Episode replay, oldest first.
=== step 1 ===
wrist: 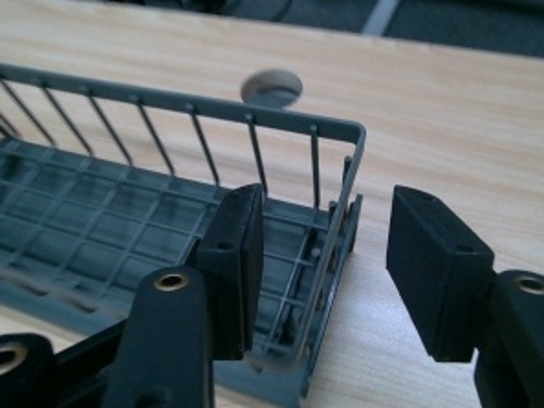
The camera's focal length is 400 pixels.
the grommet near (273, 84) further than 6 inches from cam yep
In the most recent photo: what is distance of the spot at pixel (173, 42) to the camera 14.5 inches
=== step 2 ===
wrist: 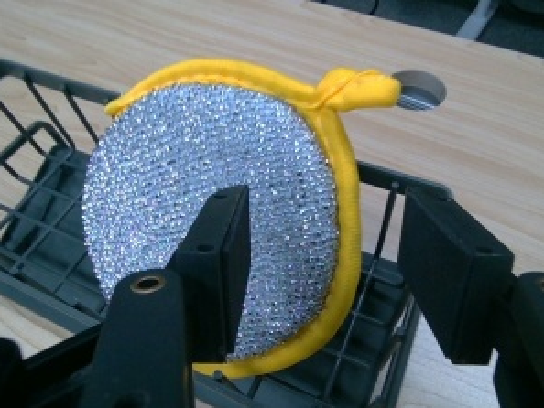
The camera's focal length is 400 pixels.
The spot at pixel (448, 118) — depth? 11.6 inches
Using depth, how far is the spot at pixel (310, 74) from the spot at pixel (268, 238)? 9.5 inches
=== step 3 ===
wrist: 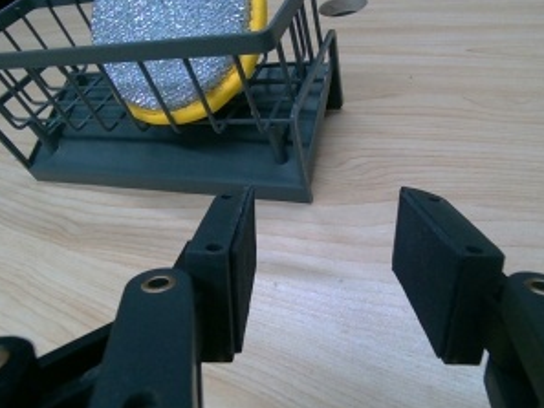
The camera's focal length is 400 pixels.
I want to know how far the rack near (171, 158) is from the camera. 10.6 inches
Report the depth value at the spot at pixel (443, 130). 9.7 inches
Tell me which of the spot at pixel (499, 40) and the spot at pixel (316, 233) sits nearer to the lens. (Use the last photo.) the spot at pixel (316, 233)
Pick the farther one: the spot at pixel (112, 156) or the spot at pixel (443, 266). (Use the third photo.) the spot at pixel (112, 156)
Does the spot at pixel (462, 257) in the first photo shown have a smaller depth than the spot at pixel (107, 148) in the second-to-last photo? yep
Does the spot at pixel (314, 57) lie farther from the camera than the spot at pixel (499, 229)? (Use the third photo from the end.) yep
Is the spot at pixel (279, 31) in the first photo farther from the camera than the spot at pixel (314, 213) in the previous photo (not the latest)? yep
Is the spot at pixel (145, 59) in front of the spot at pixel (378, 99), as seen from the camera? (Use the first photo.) nope
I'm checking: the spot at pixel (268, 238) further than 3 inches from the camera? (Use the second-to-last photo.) yep
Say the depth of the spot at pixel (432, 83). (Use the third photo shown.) 11.0 inches
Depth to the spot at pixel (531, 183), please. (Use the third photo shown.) 8.0 inches
